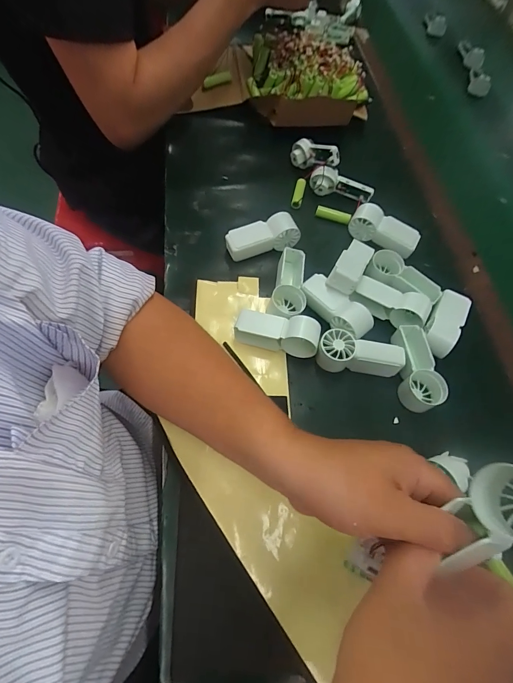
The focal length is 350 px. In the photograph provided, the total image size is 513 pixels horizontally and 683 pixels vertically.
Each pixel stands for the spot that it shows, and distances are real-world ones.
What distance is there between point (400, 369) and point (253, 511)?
213 millimetres

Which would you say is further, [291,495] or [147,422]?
[147,422]

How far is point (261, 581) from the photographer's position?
29.5 cm

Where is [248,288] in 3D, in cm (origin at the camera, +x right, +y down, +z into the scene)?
(-0.9, -6.4, 42.4)

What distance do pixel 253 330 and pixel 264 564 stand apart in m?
0.218

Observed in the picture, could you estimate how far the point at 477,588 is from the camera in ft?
0.685

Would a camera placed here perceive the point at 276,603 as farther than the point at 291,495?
Yes

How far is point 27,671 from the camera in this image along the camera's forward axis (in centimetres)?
19.1

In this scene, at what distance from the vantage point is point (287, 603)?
0.292 meters

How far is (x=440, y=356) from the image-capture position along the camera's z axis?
1.310 ft

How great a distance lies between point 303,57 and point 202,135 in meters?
0.218

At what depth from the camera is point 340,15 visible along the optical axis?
77.2 centimetres

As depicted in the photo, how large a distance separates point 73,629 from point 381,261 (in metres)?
0.461

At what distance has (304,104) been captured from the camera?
533mm

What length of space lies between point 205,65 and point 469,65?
664 mm

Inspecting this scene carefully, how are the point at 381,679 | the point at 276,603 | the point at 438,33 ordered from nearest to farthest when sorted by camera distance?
the point at 381,679
the point at 276,603
the point at 438,33

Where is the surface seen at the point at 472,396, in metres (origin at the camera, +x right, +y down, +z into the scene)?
(0.254, 0.065, 0.411)

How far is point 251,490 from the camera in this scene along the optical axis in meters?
0.321

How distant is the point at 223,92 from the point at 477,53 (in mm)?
601

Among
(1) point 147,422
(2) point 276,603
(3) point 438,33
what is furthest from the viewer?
(3) point 438,33

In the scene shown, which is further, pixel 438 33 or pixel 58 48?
pixel 438 33

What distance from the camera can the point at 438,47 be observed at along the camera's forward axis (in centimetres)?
88.0

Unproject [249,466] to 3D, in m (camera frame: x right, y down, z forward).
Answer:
(-0.005, 0.093, 0.259)
